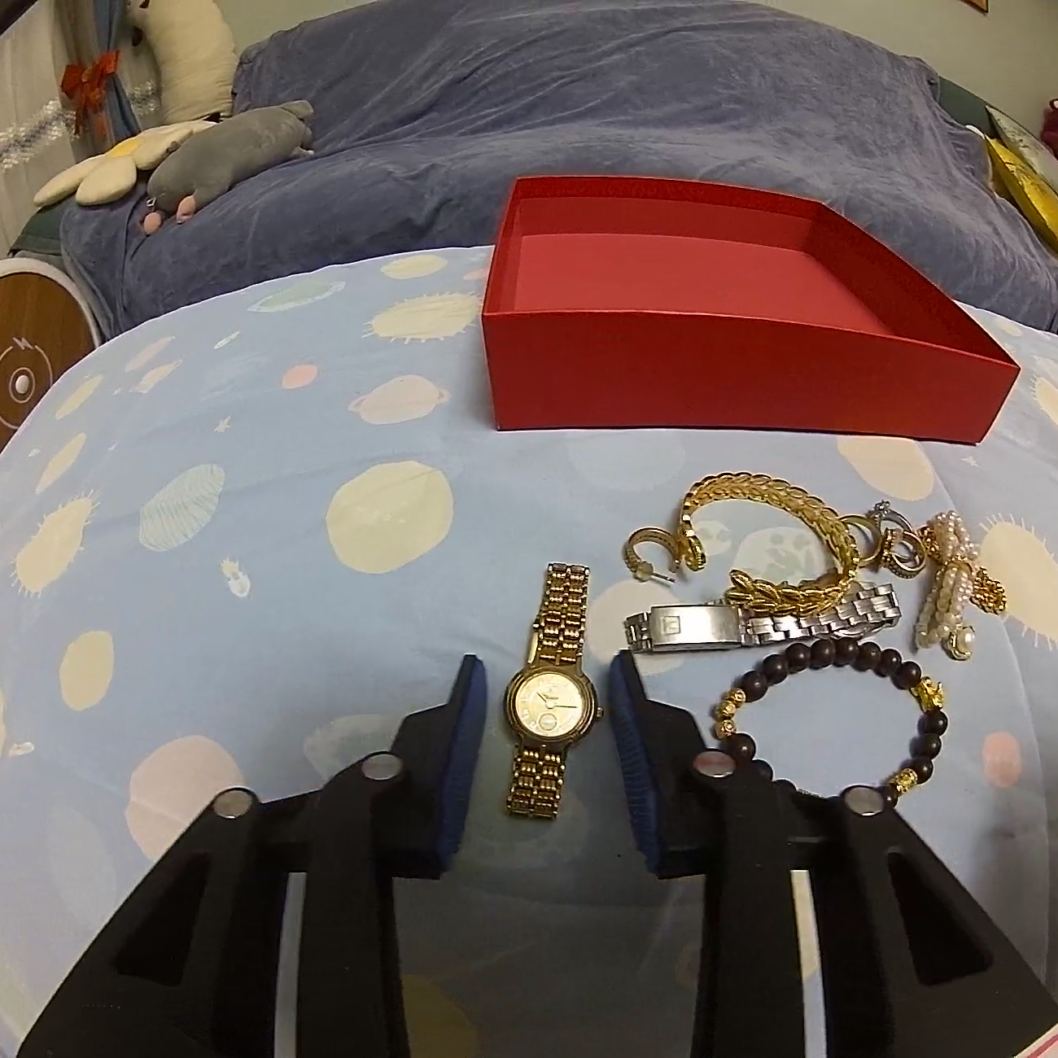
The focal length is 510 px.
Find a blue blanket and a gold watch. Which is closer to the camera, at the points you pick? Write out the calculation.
Blue blanket: pixel (442, 163), depth ~ 63.1 cm
Gold watch: pixel (550, 703), depth ~ 11.7 cm
Depths: 11.7 < 63.1
Answer: gold watch
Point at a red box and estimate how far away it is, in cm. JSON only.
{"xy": [636, 299], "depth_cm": 25.4}
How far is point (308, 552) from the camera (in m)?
0.15
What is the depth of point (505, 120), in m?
0.78
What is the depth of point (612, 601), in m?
0.14
